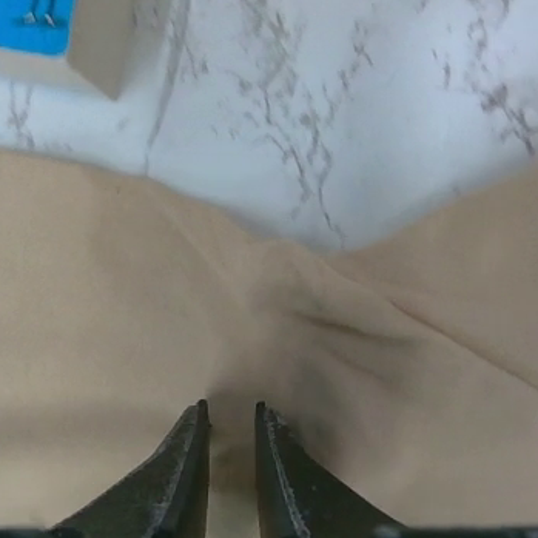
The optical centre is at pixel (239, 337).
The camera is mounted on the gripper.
<question>Work out the vector from the gripper's fingertips to the book, giving x, y, z in mm along the camera axes x right, y down, z forward.</question>
<answer>(-40, -85, -26)</answer>
